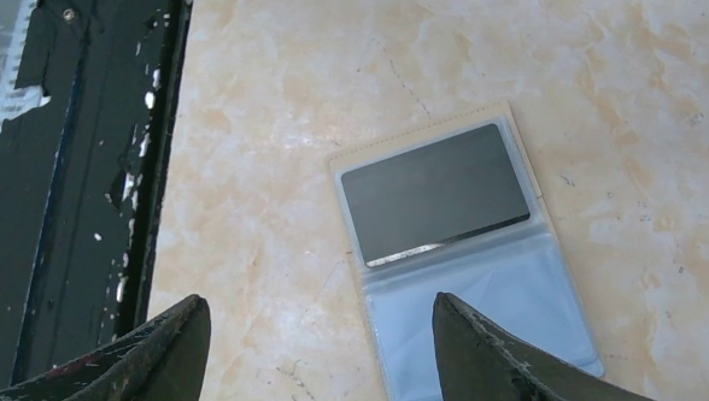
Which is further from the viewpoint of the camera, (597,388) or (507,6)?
(507,6)

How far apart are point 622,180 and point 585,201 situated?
0.068ft

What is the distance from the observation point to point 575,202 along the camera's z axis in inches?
10.38

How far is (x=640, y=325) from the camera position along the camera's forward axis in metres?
0.239

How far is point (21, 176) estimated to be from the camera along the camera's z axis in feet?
1.104

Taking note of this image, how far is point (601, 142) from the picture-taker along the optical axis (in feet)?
0.888

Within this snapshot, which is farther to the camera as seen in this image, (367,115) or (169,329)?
(367,115)

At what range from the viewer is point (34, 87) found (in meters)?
0.359

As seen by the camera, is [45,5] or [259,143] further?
[45,5]

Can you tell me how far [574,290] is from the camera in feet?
0.803

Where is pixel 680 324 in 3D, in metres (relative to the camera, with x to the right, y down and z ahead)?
(0.147, 0.056, 0.236)

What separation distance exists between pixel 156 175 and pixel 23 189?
0.309 feet

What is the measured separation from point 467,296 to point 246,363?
4.75 inches

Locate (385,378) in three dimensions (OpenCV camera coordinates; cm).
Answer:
(1.5, 8.7, 24.9)

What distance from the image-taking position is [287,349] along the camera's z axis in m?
0.269

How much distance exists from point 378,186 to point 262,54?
124 millimetres

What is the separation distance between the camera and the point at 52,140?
1.119ft

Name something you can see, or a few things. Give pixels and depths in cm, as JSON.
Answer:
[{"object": "black base rail", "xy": [82, 124], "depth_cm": 34.3}, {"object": "light blue card", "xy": [525, 294], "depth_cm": 24.6}, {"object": "dark grey card", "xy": [434, 193], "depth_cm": 27.0}]
